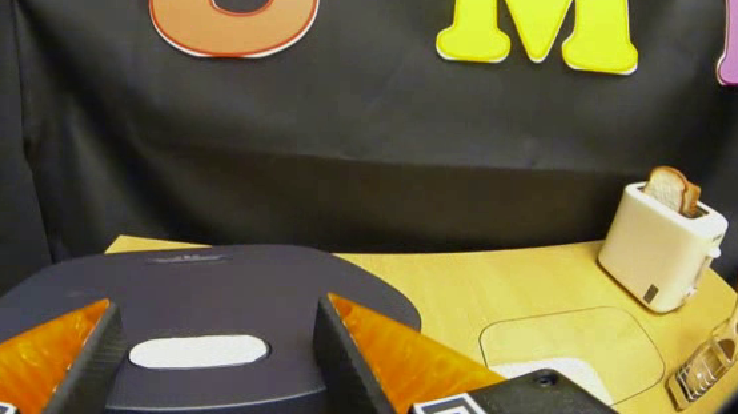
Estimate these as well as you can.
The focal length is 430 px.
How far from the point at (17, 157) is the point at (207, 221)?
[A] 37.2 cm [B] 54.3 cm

A

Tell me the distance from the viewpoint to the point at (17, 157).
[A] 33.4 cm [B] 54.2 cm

B

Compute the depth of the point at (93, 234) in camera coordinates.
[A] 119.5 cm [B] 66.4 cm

B

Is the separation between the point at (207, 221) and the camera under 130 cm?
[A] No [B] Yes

B

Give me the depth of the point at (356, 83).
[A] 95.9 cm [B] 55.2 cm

B

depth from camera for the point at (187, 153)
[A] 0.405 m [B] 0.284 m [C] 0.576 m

C

